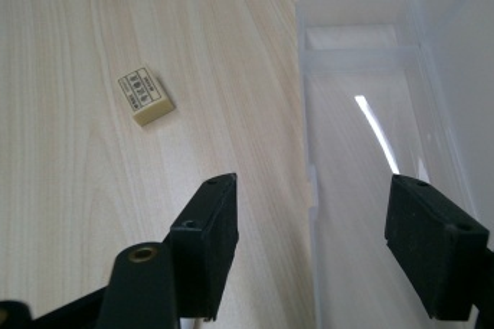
Is the eraser seen at x=149, y=103's width under 0.98 cm?
No.

What is the true length of the eraser seen at x=149, y=103, not its size in pixels, in centimeters?
Around 3 cm, longest side.

Quick one: depth of the eraser seen at x=149, y=103, in centimeters?
Somewhere near 18 cm.

